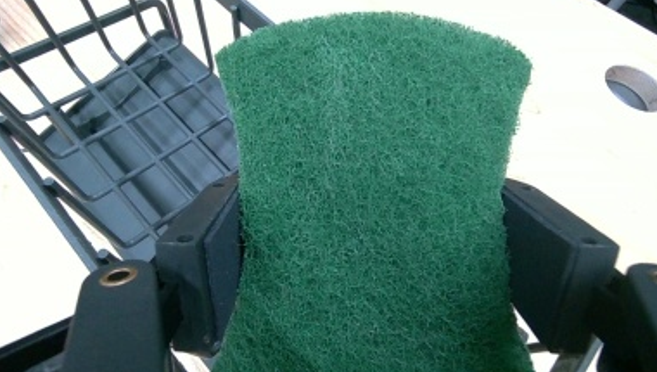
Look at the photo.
### does the point at (x=9, y=289) sit further than 10 inches away from the lens
no

### does the point at (x=415, y=66) sit further than 7.3 inches away from the lens
no

### does the point at (x=516, y=255) sit further than 1.3 inches away from the lens
yes

### does the point at (x=602, y=281) sit further than 6.1 inches away from the lens
no

### does the point at (x=279, y=336) sit further than 2 inches away from the lens
yes

### does the point at (x=324, y=272) sit further than 5.4 inches away from the lens
no

### Say how far the point at (x=279, y=336) is from the point at (x=516, y=255).
The straight-line distance between the point at (x=279, y=336) and the point at (x=516, y=255) is 2.1 inches.

